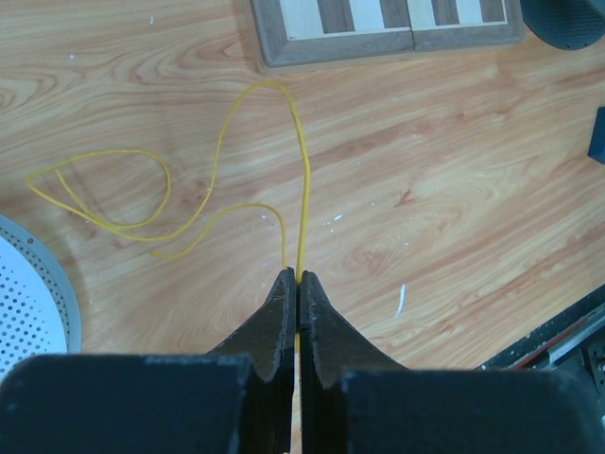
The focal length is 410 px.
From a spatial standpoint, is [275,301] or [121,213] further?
[121,213]

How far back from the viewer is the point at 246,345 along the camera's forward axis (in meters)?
0.082

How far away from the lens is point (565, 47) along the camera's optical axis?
1.552 feet

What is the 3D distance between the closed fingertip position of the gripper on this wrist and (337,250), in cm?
22.8

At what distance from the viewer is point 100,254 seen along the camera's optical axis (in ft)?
0.995

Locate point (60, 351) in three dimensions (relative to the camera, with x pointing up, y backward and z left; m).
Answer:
(-0.075, -0.245, 0.147)

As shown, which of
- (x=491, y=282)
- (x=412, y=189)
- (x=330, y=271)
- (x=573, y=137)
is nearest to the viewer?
(x=330, y=271)

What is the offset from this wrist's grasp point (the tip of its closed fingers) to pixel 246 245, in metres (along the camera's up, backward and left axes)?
(0.003, -0.194, 0.046)

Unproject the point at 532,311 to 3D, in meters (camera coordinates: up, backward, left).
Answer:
(-0.098, -0.468, -0.266)

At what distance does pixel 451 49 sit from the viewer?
0.411 m

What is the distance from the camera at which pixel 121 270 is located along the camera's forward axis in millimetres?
309

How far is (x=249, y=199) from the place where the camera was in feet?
1.127

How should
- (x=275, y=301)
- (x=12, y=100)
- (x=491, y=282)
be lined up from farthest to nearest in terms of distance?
(x=491, y=282)
(x=12, y=100)
(x=275, y=301)

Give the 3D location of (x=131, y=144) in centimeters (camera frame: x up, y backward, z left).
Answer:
(6.3, -31.0, 12.9)

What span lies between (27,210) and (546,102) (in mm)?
527

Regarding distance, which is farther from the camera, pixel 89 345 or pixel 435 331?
pixel 435 331

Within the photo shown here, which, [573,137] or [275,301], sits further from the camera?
[573,137]

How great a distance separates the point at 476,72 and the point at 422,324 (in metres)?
0.270

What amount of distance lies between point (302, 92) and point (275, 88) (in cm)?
2.4

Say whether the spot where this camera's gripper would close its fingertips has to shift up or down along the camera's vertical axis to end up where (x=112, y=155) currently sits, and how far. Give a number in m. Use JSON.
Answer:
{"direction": "up", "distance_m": 0.072}

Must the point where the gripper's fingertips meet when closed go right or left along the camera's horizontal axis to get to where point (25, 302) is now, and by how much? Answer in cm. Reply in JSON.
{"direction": "left", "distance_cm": 15.6}

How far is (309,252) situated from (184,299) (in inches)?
4.45

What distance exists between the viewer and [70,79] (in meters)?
0.294

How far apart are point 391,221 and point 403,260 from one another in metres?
0.040

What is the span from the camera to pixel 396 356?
400 millimetres

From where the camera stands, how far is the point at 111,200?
0.305 meters

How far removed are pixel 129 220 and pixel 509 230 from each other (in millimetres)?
387
